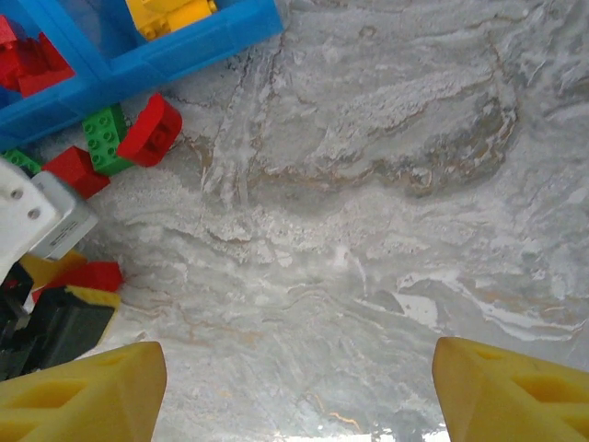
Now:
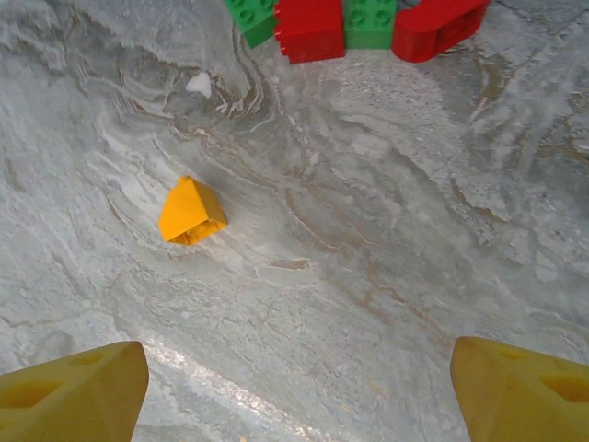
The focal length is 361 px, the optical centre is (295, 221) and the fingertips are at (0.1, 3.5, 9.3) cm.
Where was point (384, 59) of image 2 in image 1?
[135, 172]
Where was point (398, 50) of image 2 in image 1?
[138, 163]
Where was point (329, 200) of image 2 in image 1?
[141, 283]
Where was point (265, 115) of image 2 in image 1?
[78, 246]
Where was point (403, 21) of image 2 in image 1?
[121, 151]
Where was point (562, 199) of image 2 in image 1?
[274, 209]
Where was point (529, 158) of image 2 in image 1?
[245, 193]
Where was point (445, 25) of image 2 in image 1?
[148, 140]
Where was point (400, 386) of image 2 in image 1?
[236, 383]
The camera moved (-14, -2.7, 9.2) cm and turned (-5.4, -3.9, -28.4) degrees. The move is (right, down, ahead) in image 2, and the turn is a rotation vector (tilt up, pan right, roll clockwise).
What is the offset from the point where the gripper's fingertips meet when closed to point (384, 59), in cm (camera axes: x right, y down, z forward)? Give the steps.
In image 1: (135, 172)
Lens distortion: small
With the camera's turn undone = (135, 172) rotated by (5.4, 3.9, 28.4) degrees = (209, 75)
Shift in x = 209 - 384 = -175 px
Pixels from centre = 209 - 295 = -86 px
Depth = (focal length * move right - pixels from centre * move ahead) / shift = (361 * (-14) - (-86) * 9.2) / (-175) = (-5054 - (-791.2)) / (-175) = -4262.8 / (-175) = 24.4 cm
Right of the camera = (x - centre x) * depth / focal length = (384 - 295) * 24.4 / 361 = 6.0 cm
Down from the camera = (y - centre y) * depth / focal length = (59 - 221) * 24.4 / 361 = -10.9 cm
Offset = (right, down, depth) - fingertips = (6.0, -10.9, 24.4) - (0.1, 3.5, 9.3) = (5.9, -14.4, 15.1) cm
Would the fingertips close on that exact spot? no
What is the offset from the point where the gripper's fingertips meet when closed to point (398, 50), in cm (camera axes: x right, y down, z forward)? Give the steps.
In image 1: (138, 163)
Lens distortion: small
With the camera's turn undone = (138, 163) rotated by (5.4, 3.9, 28.4) degrees = (216, 68)
Shift in x = 216 - 398 = -182 px
Pixels from centre = 216 - 295 = -79 px
Depth = (focal length * move right - pixels from centre * move ahead) / shift = (361 * (-14) - (-79) * 9.2) / (-182) = (-5054 - (-726.8)) / (-182) = -4327.2 / (-182) = 23.8 cm
Right of the camera ~ 6.8 cm
Down from the camera ~ -11.4 cm
Offset = (right, down, depth) - fingertips = (6.8, -11.4, 23.8) - (0.1, 3.5, 9.3) = (6.7, -14.9, 14.5) cm
Would the fingertips close on that exact spot? no
